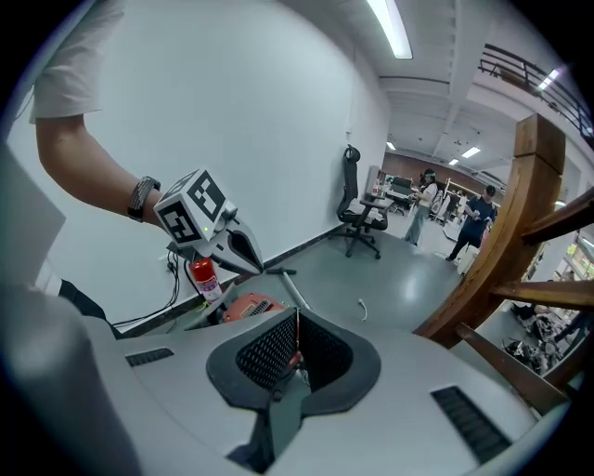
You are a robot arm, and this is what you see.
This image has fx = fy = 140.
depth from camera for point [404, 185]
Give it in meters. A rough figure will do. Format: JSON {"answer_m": 3.8}
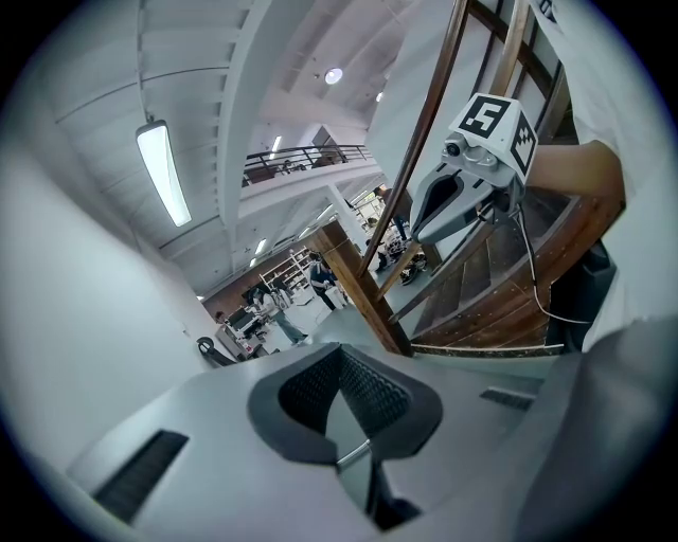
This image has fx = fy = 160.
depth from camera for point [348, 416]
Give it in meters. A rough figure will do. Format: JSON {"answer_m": 1.0}
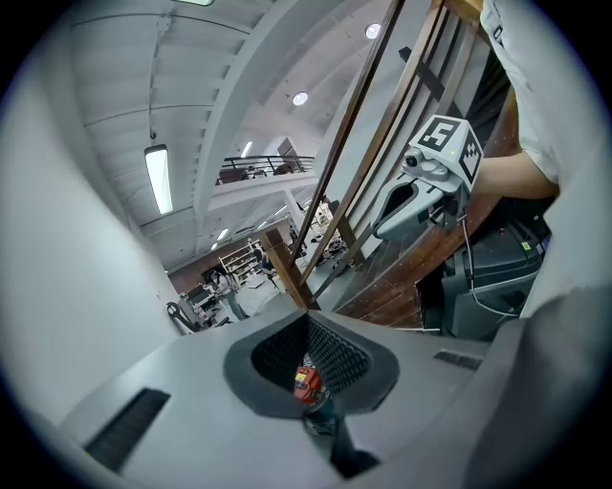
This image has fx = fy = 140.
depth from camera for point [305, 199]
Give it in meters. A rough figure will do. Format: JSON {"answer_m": 5.7}
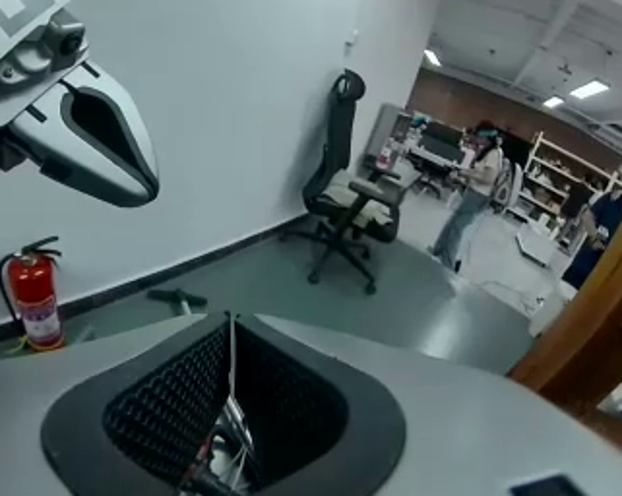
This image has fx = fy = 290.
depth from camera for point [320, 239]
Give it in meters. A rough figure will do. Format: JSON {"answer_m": 1.9}
